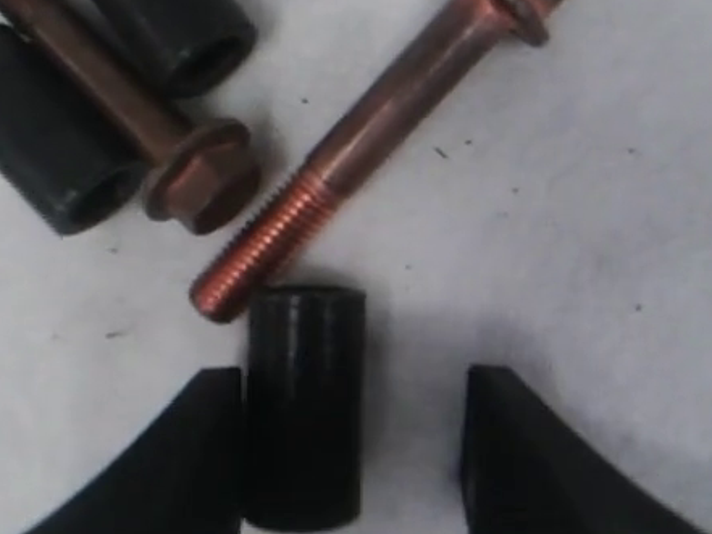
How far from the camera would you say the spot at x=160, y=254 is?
about 0.136 m
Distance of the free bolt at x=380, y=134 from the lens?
about 0.119 m
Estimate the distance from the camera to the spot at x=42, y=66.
about 0.123 m
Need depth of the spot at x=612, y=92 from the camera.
about 0.125 m
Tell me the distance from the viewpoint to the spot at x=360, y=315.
about 0.118 m
